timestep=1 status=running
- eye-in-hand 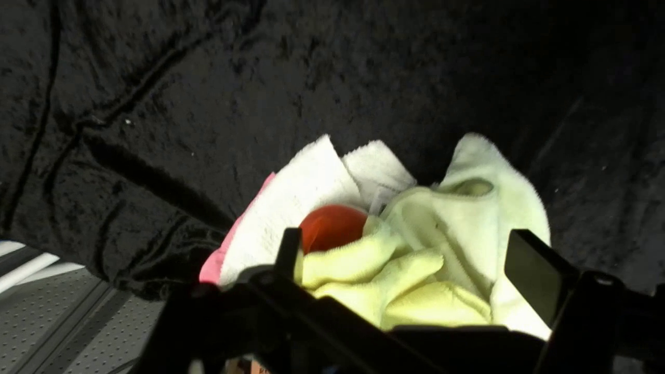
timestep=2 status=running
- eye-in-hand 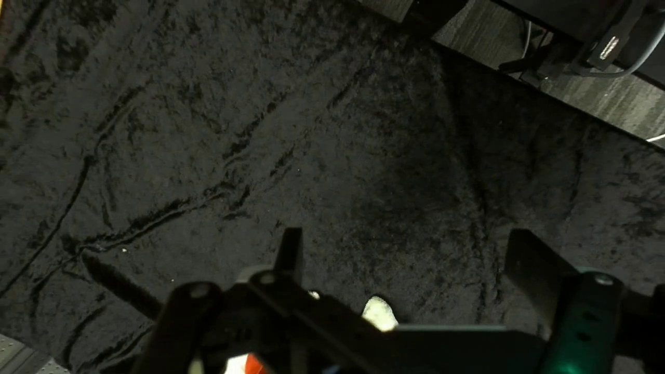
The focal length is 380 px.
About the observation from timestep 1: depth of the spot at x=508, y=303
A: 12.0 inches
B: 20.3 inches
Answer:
A
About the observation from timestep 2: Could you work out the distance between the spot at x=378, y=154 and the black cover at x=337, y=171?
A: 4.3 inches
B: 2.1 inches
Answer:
B
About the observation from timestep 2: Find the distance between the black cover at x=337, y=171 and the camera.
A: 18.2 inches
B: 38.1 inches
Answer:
A
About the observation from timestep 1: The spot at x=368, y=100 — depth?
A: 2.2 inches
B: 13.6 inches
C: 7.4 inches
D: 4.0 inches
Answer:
B
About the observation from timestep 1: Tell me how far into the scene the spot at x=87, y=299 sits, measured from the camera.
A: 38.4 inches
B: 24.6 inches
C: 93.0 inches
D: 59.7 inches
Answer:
A
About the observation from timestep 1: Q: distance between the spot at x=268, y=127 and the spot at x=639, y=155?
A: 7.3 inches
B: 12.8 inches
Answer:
B
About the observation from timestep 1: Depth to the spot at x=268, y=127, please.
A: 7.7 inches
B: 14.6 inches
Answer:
B
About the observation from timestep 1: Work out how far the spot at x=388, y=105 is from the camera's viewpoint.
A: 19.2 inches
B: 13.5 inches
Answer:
B
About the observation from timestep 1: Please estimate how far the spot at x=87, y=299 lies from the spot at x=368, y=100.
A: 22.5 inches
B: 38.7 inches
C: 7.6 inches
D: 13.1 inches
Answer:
B
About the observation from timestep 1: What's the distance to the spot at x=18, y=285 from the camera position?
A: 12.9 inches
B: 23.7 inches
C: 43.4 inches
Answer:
C
